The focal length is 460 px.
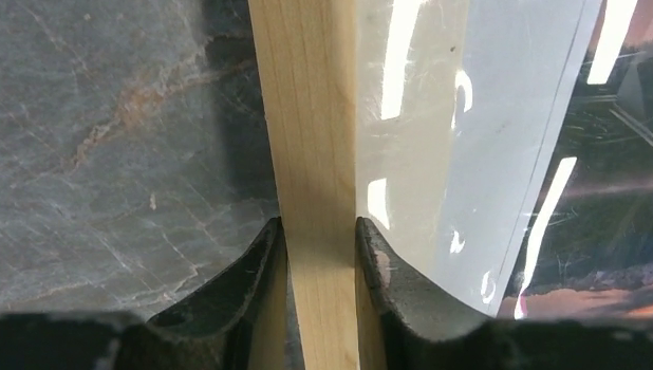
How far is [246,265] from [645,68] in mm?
123

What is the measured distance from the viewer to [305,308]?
0.153 m

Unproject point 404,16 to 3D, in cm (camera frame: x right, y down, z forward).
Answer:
(1.9, -4.1, 10.9)

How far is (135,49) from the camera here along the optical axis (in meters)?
0.115

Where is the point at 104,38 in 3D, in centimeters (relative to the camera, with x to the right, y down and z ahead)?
(-5.6, -3.7, 11.3)

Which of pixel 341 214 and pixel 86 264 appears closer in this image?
pixel 341 214

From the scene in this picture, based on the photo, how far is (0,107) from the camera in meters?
0.123

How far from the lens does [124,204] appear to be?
0.494 feet

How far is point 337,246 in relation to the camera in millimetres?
137

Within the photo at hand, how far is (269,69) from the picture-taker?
4.00 inches

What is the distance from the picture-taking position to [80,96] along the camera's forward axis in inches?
4.84

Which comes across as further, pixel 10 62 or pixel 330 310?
pixel 330 310

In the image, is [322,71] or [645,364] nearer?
[645,364]

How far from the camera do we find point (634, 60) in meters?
0.127

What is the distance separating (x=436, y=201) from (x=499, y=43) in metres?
0.057

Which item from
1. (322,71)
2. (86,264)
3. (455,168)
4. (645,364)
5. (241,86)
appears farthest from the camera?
(86,264)

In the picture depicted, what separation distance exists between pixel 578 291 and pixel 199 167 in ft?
0.570

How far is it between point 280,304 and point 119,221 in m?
0.070

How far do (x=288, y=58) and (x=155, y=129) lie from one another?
5.3 centimetres

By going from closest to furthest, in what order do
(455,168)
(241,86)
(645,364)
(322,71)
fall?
(645,364) < (322,71) < (241,86) < (455,168)

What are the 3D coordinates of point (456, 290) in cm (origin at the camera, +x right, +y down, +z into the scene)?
(5.5, 4.4, 19.4)

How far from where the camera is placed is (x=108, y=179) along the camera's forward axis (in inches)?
5.63
